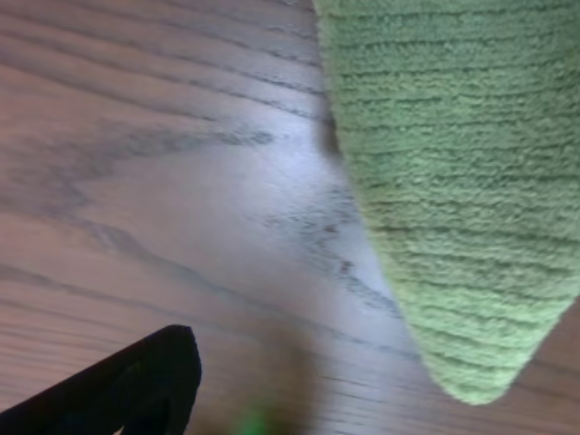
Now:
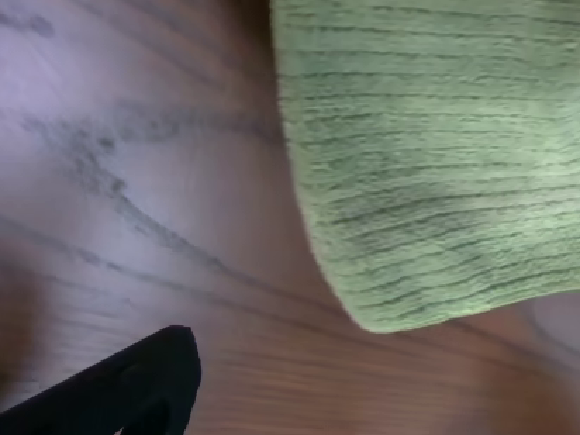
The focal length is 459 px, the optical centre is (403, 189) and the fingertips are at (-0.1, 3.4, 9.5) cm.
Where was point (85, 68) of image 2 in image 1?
[300, 166]
